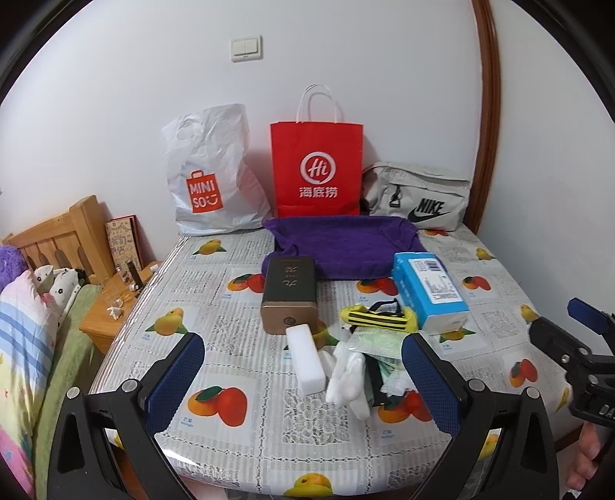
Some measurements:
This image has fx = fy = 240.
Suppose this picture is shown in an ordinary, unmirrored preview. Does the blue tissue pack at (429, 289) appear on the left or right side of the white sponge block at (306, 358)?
Right

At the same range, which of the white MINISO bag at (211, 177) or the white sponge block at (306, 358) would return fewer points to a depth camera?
The white sponge block

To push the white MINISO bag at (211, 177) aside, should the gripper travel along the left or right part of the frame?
Left

